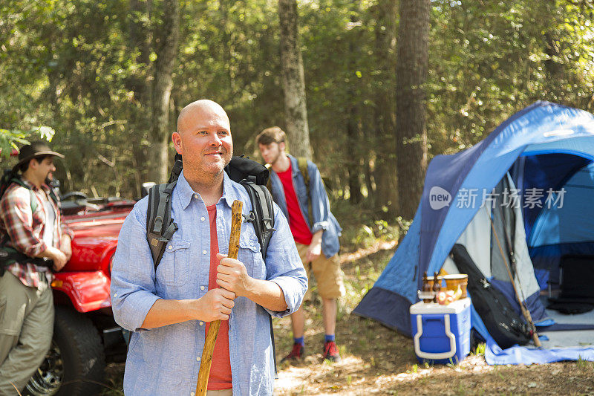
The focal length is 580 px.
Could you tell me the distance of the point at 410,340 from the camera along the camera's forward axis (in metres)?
6.11

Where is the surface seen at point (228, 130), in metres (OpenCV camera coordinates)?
(-0.26, -0.26, 2.21)

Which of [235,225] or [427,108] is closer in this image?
[235,225]

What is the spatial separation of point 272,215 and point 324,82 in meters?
10.9

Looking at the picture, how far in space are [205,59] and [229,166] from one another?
1142cm

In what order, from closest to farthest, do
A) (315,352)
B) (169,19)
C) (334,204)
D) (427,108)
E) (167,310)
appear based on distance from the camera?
(167,310) < (315,352) < (169,19) < (427,108) < (334,204)

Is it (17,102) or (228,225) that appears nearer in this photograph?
(228,225)

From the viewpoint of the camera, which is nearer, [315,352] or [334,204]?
[315,352]

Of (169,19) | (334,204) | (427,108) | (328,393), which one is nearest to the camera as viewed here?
(328,393)

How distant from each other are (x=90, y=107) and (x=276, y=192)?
8.28m

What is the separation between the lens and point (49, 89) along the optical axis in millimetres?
11906

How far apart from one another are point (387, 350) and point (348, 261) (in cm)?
410

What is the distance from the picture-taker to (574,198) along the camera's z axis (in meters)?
6.94

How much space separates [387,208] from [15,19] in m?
8.20

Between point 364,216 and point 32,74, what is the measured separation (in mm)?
7478

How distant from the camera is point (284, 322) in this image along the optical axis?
721cm

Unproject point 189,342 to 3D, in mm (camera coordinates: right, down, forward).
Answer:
(-381, 514, 2055)

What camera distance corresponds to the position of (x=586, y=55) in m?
7.40

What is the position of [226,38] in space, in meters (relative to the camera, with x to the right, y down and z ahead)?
(-1.61, -3.61, 13.12)

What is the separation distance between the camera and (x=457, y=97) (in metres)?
9.72

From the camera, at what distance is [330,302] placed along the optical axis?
559cm

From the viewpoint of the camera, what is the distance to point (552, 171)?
6941 millimetres

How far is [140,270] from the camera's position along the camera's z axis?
2.03m
